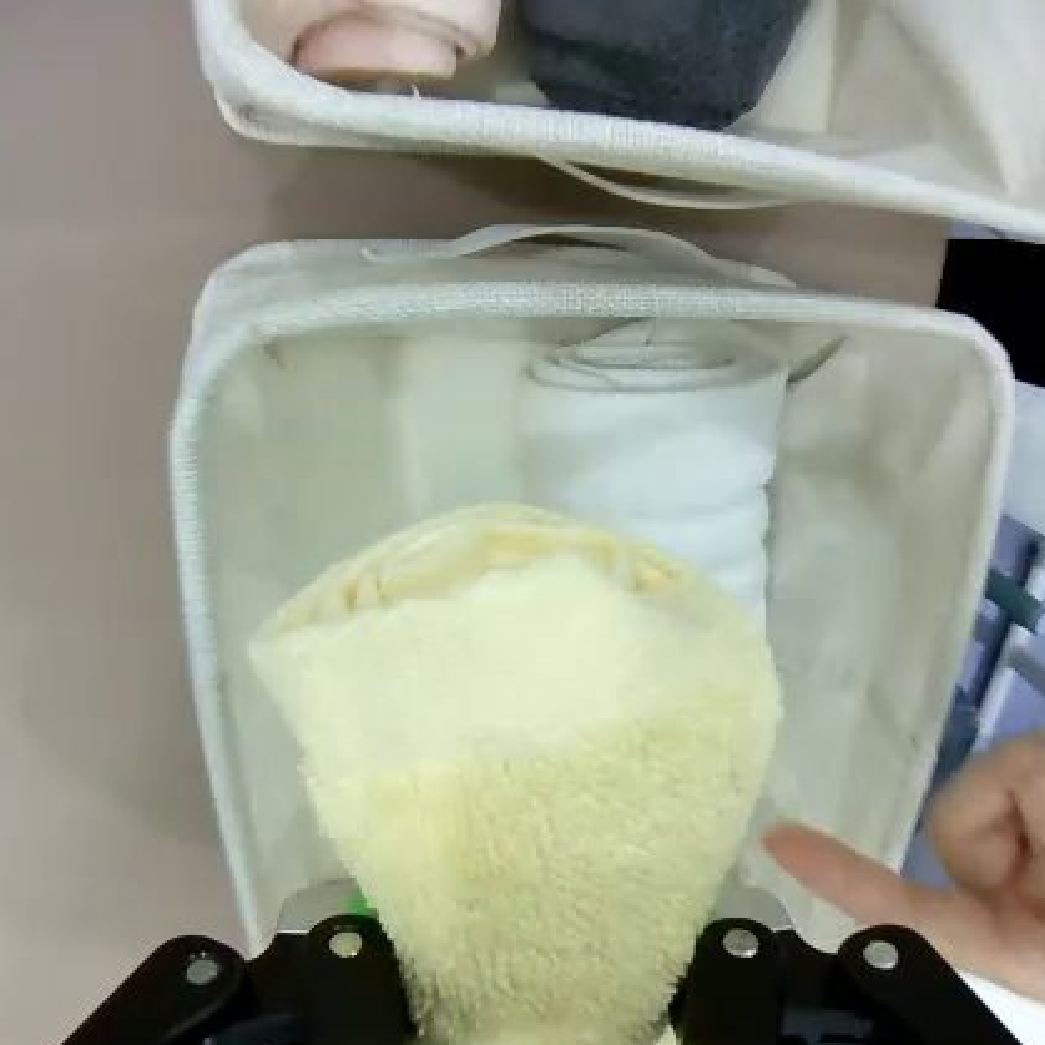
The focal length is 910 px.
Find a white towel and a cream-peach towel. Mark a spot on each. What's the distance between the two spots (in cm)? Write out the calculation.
White towel: pixel (657, 462), depth: about 24.5 cm
Cream-peach towel: pixel (392, 36), depth: about 19.2 cm
Offset in the image plane: about 12.3 cm
Depth offset = 24.5 - 19.2 = 5.3 cm
Straight-line distance = sqrt(offset in the image plane^2 + depth offset^2) = sqrt(12.3^2 + 5.3^2) = 13.4 cm
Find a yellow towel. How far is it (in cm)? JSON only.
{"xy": [524, 776], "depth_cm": 10.5}
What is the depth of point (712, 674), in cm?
11.2
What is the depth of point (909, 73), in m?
0.23
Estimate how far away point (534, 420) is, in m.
0.26
